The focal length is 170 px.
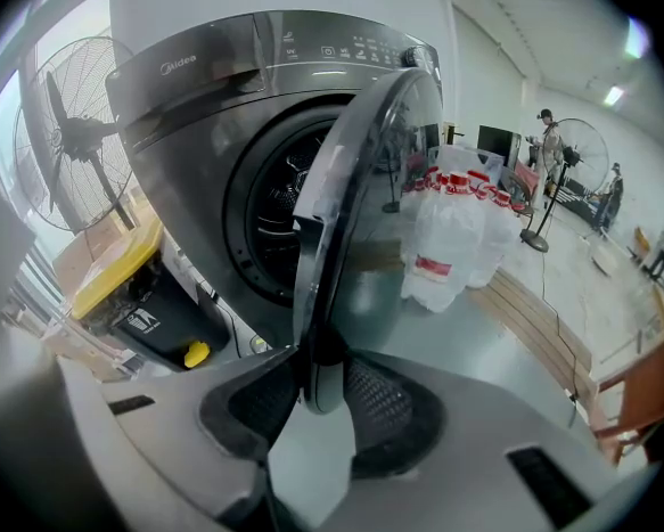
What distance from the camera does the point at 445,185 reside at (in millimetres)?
460

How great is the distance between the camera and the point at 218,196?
0.685 ft

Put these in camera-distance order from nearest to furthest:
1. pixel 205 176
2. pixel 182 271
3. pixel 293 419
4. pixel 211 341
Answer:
pixel 205 176, pixel 293 419, pixel 182 271, pixel 211 341

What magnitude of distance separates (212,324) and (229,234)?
56.6 centimetres

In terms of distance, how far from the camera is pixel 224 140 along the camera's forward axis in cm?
17.0

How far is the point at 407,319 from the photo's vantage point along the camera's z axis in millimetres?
688

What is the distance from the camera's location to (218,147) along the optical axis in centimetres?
17.1

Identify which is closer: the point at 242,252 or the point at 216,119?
the point at 216,119

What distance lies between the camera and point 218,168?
0.186m

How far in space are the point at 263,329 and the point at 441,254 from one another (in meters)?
0.595

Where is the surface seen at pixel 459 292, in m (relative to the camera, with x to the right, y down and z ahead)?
(0.547, 0.111, 0.649)

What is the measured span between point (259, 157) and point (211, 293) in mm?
902

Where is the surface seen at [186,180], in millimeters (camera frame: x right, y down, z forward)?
(-194, -116, 174)

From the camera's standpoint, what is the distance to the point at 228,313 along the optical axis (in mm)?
786

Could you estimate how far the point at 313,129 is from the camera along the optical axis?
219 mm

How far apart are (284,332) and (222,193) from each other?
1.316 ft

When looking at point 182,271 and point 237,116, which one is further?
point 182,271

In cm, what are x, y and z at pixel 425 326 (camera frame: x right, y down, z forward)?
(38.9, 24.9, 65.2)

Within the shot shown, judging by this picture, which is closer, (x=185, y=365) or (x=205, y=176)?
(x=205, y=176)

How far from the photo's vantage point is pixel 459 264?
0.536 m

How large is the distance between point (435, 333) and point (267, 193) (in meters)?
0.754

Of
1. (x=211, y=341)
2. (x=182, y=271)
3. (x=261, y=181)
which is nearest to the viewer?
(x=261, y=181)
